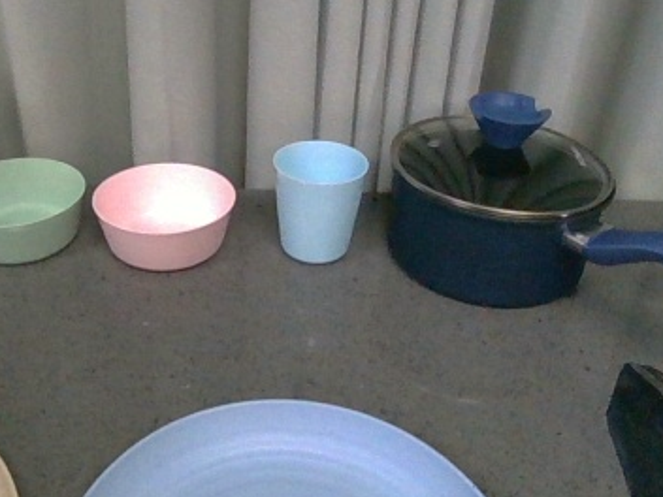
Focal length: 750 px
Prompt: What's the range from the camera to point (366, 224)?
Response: Around 0.667m.

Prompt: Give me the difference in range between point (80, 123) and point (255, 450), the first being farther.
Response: by 0.251m

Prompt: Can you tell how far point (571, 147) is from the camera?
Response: Somewhere near 0.624m.

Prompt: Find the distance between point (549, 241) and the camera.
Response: 0.556m or so.

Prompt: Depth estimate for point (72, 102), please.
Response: Looks like 0.669m.

